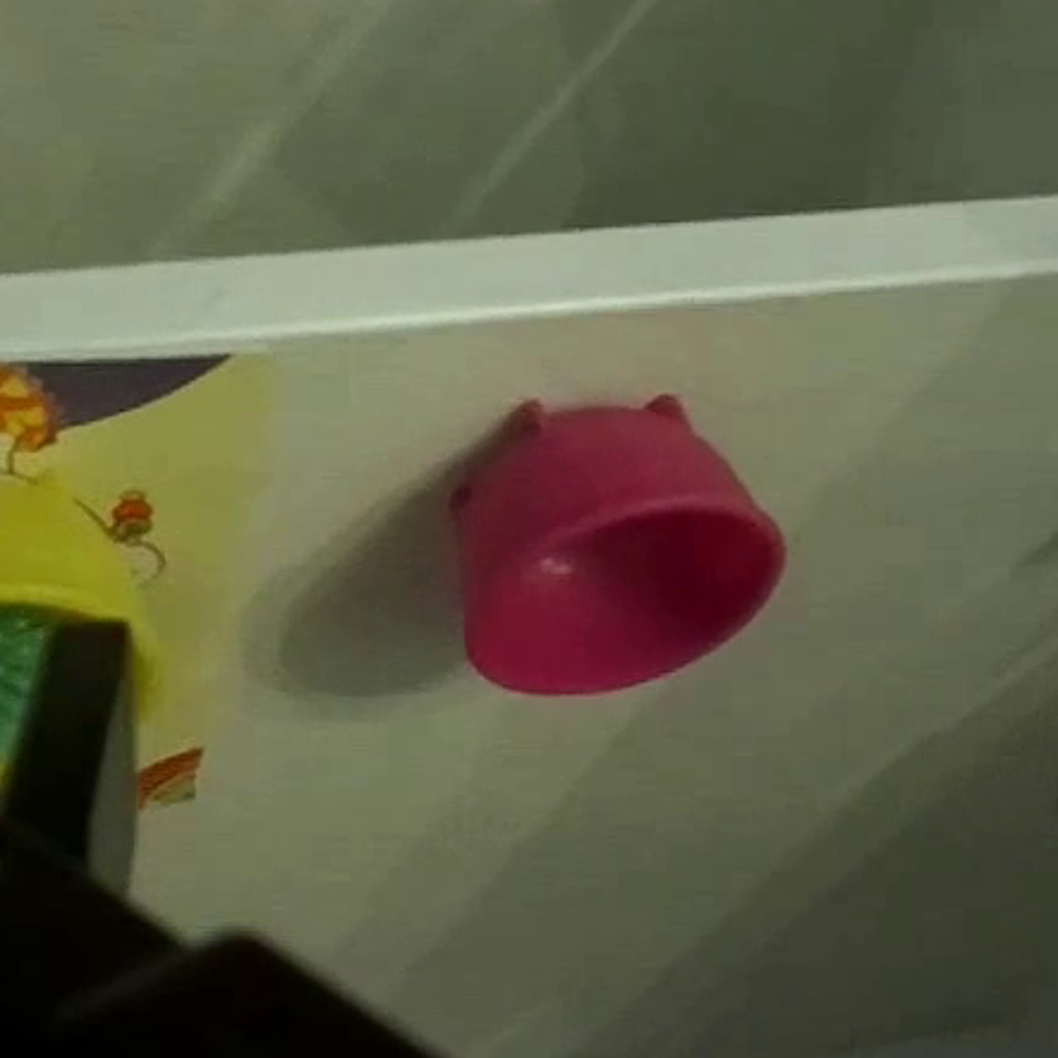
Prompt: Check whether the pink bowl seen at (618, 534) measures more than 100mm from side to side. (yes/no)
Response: No.

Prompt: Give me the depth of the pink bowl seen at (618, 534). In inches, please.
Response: 12.7

